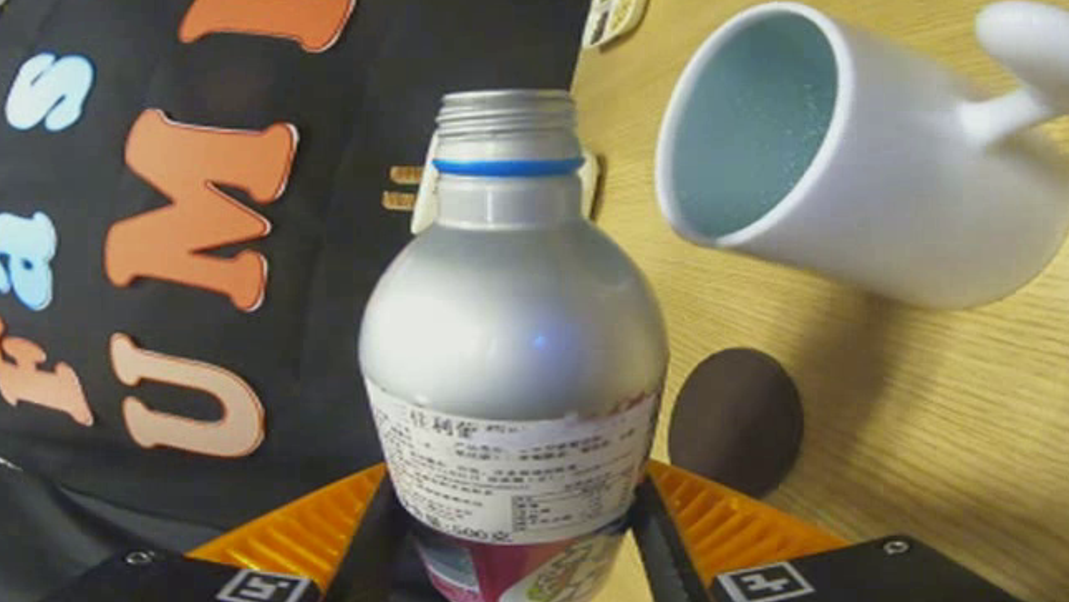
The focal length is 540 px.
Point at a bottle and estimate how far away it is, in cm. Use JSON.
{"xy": [511, 355], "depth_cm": 9.0}
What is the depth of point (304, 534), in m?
0.099
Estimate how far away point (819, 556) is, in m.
0.072
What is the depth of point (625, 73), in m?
0.411
